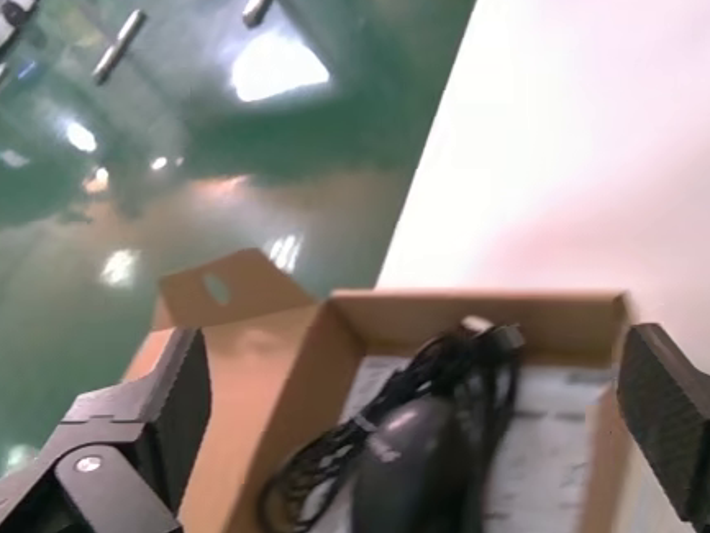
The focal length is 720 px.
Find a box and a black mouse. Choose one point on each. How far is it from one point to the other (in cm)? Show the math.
Box: at (287, 340), depth ≈ 42.5 cm
Black mouse: at (412, 463), depth ≈ 31.7 cm
Offset in the image plane ≈ 8.4 cm
Depth offset = 42.5 − 31.7 = 10.8 cm
Distance = √(offset in the image plane² + depth offset²) = √(8.4² + 10.8²) = 13.7 cm
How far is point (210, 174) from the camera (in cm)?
219.1
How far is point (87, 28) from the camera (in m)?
3.794
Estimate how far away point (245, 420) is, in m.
0.406
